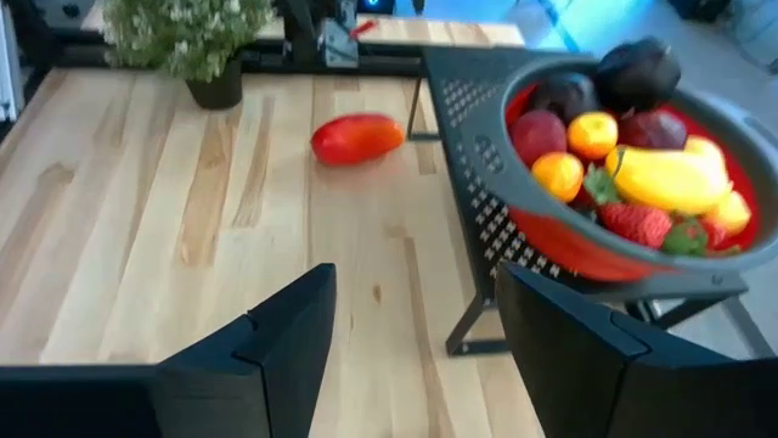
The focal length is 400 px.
Question: If one arm comes in from the left edge of the photo and another from the right, which arm is nearer to the red fruit at (641, 223), left or right?
Answer: right

Question: Would the red fruit at (641, 223) be right of centre in a horizontally flipped copy of this image?
Answer: no

